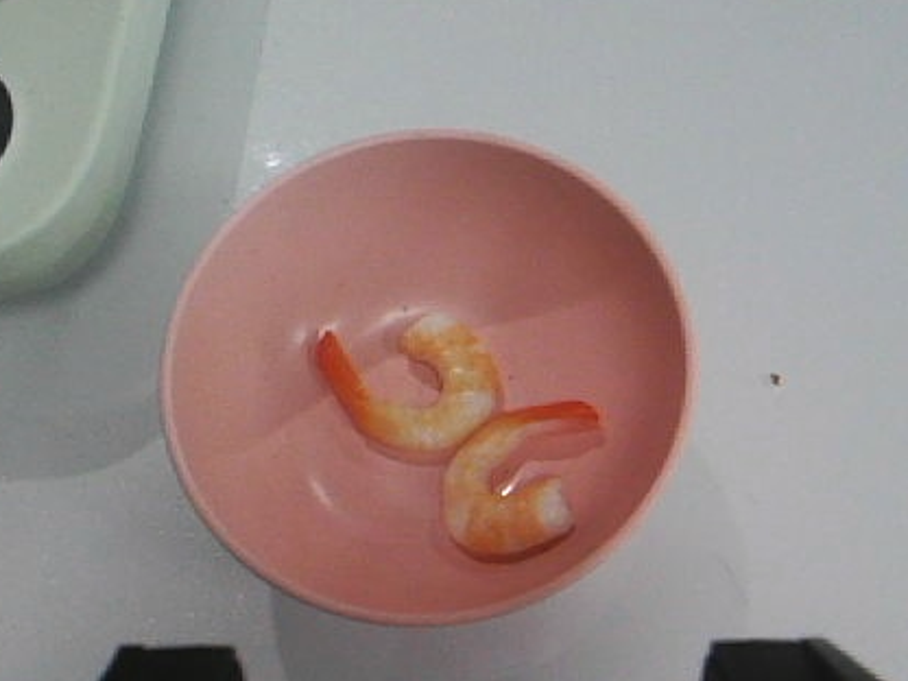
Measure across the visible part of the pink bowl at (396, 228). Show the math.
Actual span: about 13.1 cm
Opposite edges: (199, 264), (654, 491)
Span in pixels = sqrt((654 - 199)^2 + (491 - 264)^2) = 508 px
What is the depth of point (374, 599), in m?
0.27
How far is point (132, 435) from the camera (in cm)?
33.2
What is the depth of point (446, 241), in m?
0.31
